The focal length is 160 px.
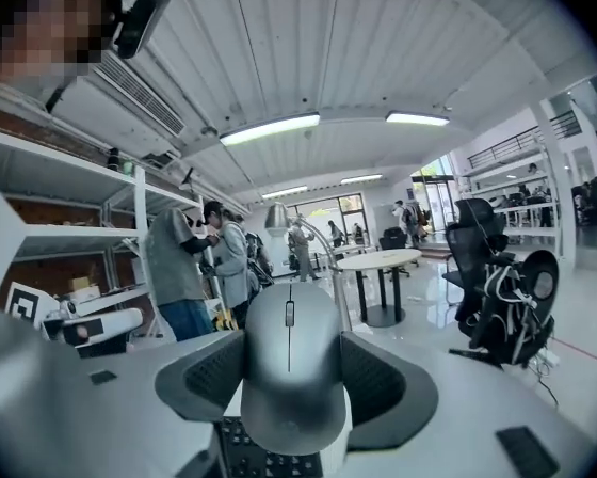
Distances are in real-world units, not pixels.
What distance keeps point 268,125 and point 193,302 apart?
6.452ft

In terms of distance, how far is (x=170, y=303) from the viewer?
0.78 metres

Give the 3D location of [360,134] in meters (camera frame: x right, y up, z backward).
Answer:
(1.238, 2.070, -2.858)

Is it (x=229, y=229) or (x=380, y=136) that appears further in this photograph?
(x=380, y=136)

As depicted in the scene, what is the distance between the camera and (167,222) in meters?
0.88

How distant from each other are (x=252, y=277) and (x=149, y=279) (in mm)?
808

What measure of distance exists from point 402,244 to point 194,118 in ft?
12.53

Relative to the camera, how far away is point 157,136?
4.235 ft

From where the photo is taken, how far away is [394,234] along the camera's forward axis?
2.77 metres

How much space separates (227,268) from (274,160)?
9.620 ft

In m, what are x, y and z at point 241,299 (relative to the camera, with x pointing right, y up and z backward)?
(-0.441, -0.464, -1.157)

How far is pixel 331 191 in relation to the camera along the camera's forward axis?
5038mm

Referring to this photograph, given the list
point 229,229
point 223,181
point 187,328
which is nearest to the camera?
point 187,328

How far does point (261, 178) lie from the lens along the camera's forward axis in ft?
13.37

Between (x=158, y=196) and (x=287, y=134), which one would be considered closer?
(x=158, y=196)

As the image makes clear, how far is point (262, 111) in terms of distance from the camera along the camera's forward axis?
1.91m

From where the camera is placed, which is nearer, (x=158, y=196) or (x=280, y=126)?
(x=158, y=196)

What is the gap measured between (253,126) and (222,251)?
60.18 inches

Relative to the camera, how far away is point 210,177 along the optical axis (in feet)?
10.72

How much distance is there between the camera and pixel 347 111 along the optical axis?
6.885ft

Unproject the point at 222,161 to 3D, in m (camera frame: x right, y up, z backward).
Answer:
(-1.468, 1.534, -2.850)

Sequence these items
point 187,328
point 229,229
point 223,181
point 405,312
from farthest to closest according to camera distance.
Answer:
point 223,181
point 405,312
point 229,229
point 187,328

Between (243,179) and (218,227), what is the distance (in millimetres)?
3083
